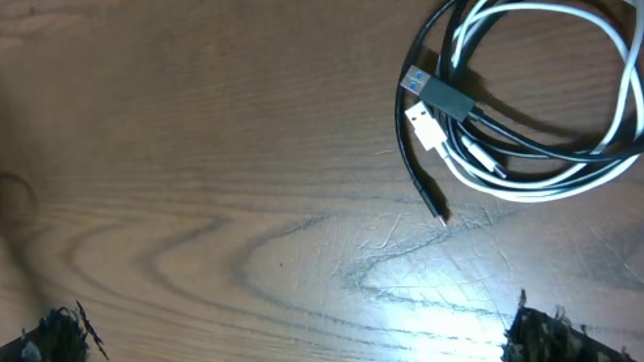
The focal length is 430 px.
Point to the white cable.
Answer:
[532,190]

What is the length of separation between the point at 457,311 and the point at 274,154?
0.155 m

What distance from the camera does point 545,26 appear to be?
0.225 meters

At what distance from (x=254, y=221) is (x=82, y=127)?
192 mm

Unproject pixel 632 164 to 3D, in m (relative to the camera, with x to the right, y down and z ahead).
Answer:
(0.151, -0.008, 0.219)

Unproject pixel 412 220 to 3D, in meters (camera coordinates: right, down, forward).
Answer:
(0.055, 0.024, 0.265)

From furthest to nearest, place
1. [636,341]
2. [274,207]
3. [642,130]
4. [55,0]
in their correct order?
[55,0] → [274,207] → [636,341] → [642,130]

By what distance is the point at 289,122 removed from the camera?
11.32 inches

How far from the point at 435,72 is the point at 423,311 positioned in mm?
145

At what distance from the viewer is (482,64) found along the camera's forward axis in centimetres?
23.8

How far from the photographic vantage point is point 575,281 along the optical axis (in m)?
0.236

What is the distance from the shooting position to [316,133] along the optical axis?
28.1cm

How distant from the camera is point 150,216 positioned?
1.149ft

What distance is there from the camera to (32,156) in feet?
1.319

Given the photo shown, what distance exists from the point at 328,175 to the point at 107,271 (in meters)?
0.247

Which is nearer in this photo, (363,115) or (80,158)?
(363,115)

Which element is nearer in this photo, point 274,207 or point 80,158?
point 274,207

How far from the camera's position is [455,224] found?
0.840 feet
